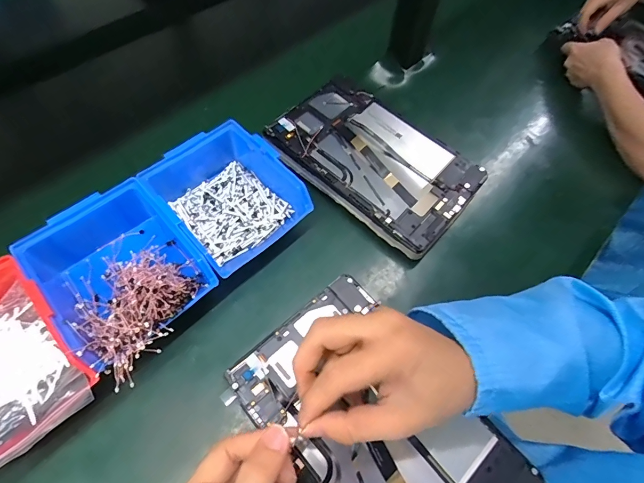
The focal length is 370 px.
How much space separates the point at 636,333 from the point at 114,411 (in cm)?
45.9

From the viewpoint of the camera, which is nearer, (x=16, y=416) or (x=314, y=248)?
(x=16, y=416)

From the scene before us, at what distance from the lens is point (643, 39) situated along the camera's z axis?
61.0 cm

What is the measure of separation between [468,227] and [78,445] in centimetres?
45.2

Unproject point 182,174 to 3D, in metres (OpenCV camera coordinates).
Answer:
(-0.161, -0.077, 0.424)

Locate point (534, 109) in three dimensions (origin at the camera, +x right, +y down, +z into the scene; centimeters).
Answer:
(31.3, -19.5, 54.1)

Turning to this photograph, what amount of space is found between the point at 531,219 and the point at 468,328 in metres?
0.273

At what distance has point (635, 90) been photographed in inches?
19.69

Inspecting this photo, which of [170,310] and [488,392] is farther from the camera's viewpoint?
[170,310]

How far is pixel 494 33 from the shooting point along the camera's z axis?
32.31 inches

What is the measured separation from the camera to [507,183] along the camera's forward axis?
469 millimetres

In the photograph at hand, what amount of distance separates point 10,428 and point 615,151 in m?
0.727

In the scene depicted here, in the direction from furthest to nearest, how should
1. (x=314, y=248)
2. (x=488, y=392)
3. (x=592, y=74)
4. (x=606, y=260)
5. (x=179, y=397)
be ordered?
(x=606, y=260) → (x=592, y=74) → (x=314, y=248) → (x=179, y=397) → (x=488, y=392)

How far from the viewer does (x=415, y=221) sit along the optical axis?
0.410 metres

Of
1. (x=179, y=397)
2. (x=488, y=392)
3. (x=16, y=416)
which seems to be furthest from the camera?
(x=179, y=397)

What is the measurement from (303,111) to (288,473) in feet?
1.321

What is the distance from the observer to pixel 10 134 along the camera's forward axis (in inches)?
31.07

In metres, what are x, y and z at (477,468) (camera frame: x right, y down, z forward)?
(0.128, 0.188, 0.304)

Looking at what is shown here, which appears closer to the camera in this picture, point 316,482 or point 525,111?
point 316,482

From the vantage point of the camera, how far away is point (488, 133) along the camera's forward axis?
50.5cm

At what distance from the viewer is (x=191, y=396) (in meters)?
0.343

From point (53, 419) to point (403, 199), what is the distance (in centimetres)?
37.9

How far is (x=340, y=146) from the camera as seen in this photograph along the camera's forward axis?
0.461 metres
